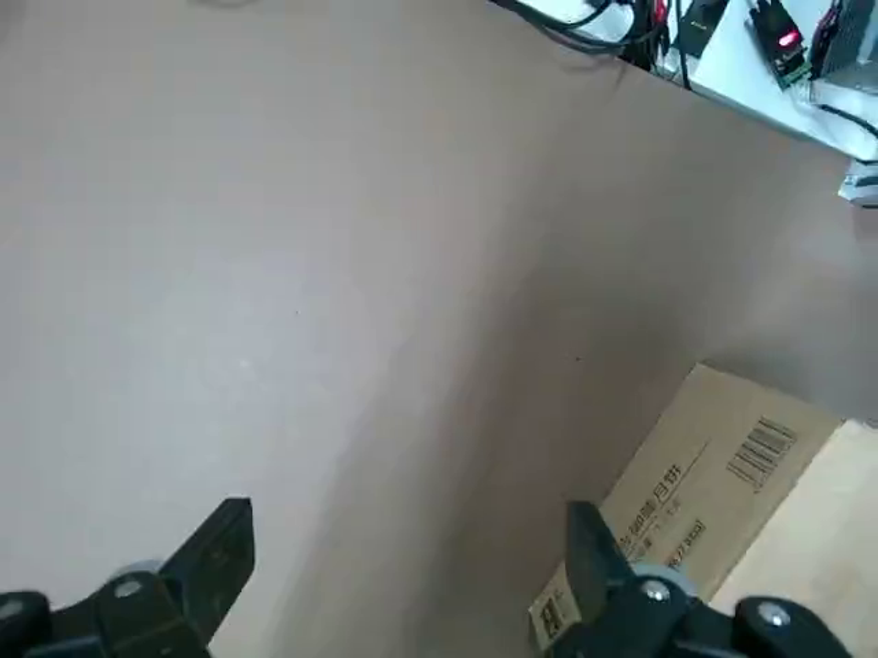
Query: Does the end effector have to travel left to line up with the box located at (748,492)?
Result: no
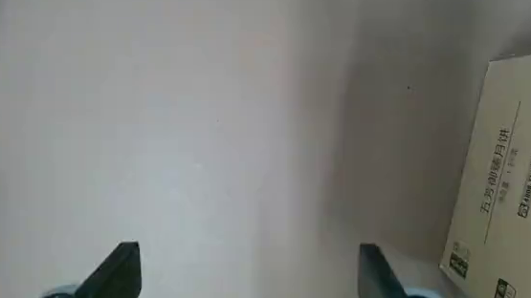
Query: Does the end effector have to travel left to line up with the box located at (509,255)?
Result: no
